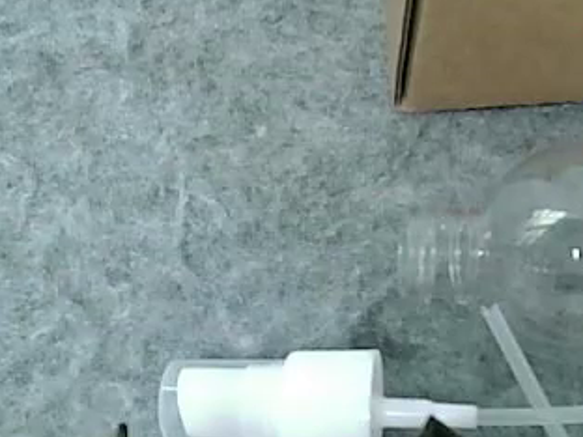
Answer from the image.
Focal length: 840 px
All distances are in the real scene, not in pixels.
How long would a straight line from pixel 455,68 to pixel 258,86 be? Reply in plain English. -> Between pixel 455,68 and pixel 258,86, the distance is 48 mm.
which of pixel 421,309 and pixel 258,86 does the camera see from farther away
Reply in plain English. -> Comparing pixel 421,309 with pixel 258,86, the object at greater depth is pixel 258,86.
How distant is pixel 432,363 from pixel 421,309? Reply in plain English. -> Pixel 432,363 lies at a distance from pixel 421,309 of about 12 mm.
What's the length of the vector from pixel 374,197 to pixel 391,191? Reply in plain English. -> Measured point to point, pixel 374,197 and pixel 391,191 are 4 mm apart.
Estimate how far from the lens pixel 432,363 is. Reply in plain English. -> The distance from the camera to pixel 432,363 is 173 mm.
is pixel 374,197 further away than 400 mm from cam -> No.
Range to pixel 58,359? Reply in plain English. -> Pixel 58,359 sits 180 mm from the camera.
